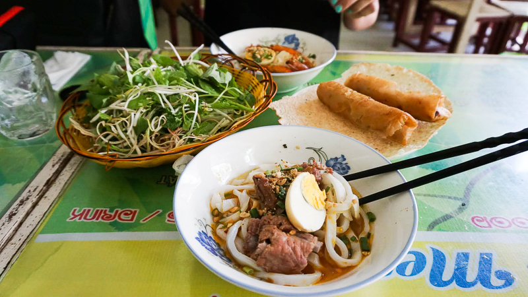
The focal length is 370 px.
**Which is further off, the fried spring roll @ (400, 98) or the white ceramic bowl @ (283, 39)?**
The white ceramic bowl.

**The white ceramic bowl @ (283, 39), length end to end?**
Approximately 7.2 inches.

**How long is the fresh herb bunch @ (160, 105) at its longest point?**
Approximately 8.1 inches.

**Does the sliced beef @ (278, 245) measure less than 0.9 inches from side to side? Return a boolean.**
False

